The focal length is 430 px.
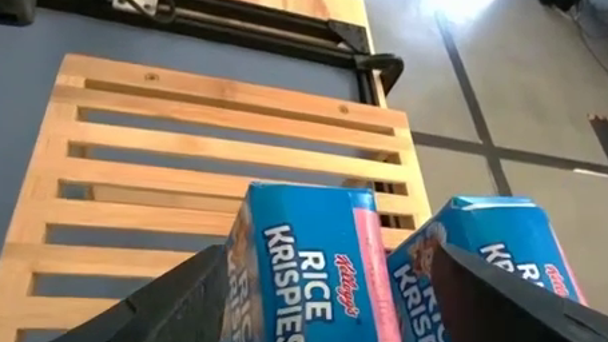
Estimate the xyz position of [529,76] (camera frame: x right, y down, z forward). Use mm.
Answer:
(1254, -522, 2444)

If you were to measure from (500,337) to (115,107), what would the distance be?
0.855 feet

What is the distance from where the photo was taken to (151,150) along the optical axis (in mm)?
266

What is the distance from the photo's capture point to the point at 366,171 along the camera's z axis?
0.31 metres

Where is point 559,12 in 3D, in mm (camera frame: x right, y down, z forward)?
(1758, -1089, 3046)

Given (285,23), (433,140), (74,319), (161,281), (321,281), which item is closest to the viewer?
(161,281)

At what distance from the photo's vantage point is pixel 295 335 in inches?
3.94

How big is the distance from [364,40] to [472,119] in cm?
156.9

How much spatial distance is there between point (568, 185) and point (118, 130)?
86.51 inches

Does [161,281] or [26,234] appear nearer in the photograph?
[161,281]

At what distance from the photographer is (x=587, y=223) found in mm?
1897

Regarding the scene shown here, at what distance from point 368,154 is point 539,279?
8.76 inches

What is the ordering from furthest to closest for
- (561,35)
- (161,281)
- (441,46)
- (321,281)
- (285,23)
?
(561,35) → (441,46) → (285,23) → (321,281) → (161,281)

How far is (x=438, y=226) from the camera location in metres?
0.16

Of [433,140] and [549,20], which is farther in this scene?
[549,20]

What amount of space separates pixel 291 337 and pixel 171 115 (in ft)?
0.71

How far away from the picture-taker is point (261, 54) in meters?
0.60

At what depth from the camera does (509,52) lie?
2.52 m

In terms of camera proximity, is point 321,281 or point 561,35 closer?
point 321,281

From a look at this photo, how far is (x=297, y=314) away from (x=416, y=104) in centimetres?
198.3

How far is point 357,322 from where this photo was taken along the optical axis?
4.18 inches

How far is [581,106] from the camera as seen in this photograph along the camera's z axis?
2.45 m

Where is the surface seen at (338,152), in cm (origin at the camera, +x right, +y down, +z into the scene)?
(3.5, -1.8, 44.8)
